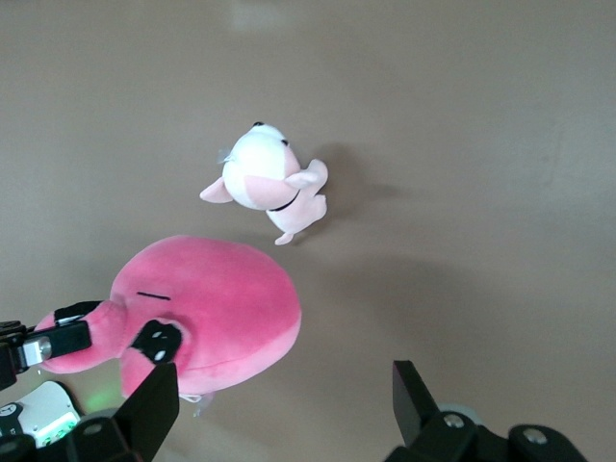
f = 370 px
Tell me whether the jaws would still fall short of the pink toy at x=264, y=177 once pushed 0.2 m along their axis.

yes

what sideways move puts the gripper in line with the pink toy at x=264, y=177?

Maybe 1.7 in left.

